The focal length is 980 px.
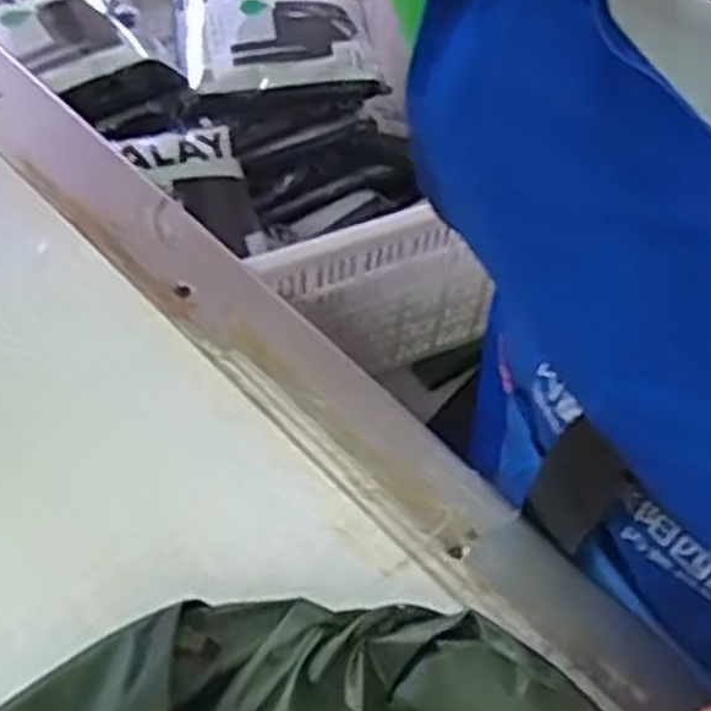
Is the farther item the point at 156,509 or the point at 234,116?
the point at 234,116

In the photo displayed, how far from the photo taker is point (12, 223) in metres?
0.526

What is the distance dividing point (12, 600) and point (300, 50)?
1.072m

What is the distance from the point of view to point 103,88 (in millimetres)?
1271

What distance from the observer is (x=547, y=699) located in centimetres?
32.4

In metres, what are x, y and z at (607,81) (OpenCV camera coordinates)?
(0.046, -0.050, 0.173)

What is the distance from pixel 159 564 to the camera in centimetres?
41.2

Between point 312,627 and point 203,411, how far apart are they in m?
0.135

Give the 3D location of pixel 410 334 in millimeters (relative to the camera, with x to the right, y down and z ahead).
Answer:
(83, -32, 1455)

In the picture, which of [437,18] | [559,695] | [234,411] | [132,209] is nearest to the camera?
[437,18]

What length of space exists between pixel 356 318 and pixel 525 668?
1039 millimetres

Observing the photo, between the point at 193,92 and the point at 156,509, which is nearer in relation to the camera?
the point at 156,509

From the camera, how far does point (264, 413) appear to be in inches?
17.90

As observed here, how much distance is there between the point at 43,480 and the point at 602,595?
24.6cm

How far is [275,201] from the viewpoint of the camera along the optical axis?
5.046 feet

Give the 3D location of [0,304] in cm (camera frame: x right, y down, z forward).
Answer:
(-17.5, -2.6, 49.9)

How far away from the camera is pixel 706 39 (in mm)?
175

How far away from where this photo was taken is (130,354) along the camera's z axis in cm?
48.0

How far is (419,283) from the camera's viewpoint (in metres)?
1.357

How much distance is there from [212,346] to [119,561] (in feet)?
0.372

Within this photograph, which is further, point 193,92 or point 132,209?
point 193,92

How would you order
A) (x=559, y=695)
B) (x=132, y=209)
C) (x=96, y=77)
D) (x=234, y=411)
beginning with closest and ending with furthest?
(x=559, y=695)
(x=234, y=411)
(x=132, y=209)
(x=96, y=77)

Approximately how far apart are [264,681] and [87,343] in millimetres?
203
